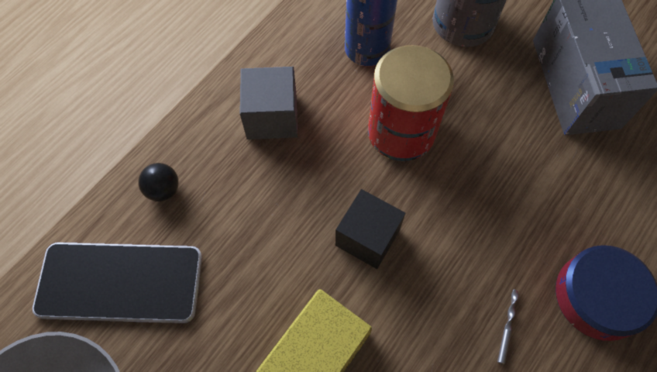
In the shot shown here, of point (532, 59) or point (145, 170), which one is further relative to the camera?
point (532, 59)

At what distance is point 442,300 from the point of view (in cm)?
55.5

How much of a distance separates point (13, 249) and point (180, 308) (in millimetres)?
865

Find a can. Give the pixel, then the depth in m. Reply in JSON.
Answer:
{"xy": [607, 293], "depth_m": 0.522}

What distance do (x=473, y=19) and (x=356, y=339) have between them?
36.5 cm

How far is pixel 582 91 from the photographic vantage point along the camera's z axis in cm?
57.8

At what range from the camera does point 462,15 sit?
624 mm

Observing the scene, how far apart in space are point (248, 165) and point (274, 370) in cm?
22.0

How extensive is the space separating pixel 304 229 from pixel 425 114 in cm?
16.9

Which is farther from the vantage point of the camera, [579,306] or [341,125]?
[341,125]

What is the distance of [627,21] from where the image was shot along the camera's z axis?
0.590 meters

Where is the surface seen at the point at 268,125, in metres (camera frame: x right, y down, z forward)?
(-0.063, -0.064, 0.599)

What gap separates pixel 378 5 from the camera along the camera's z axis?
56.8 centimetres

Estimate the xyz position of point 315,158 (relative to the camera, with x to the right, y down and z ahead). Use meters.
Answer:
(-0.014, -0.030, 0.617)

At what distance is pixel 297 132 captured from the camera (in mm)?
630

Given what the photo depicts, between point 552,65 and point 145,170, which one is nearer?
point 145,170

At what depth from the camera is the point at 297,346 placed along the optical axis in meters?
0.507

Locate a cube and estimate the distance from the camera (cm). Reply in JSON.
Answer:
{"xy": [268, 102], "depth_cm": 58.1}

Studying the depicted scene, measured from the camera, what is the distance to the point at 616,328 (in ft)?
1.669
